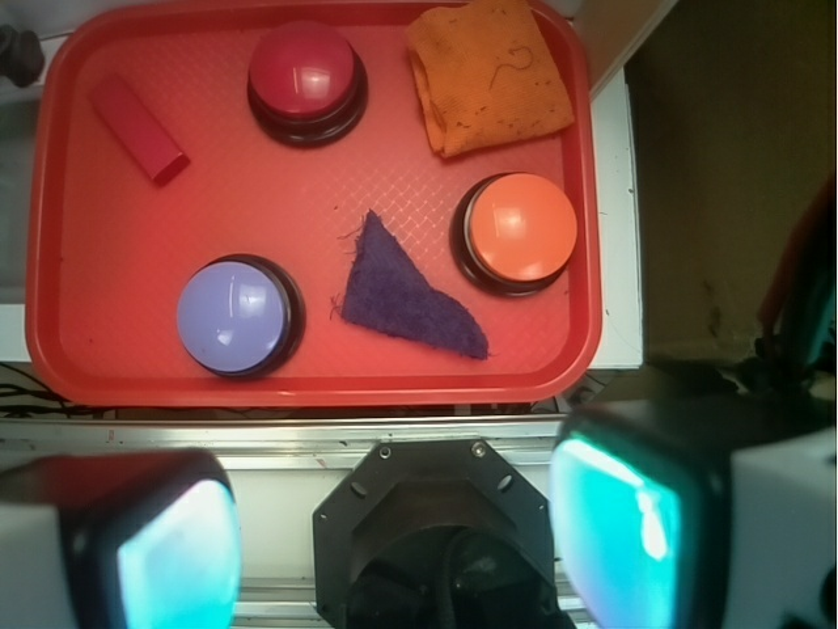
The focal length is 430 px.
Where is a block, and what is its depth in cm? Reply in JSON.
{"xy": [138, 127], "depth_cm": 29.4}
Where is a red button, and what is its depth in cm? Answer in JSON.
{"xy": [308, 79], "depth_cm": 27.3}
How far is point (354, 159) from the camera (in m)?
0.308
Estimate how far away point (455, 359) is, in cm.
30.1
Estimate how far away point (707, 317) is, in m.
0.310
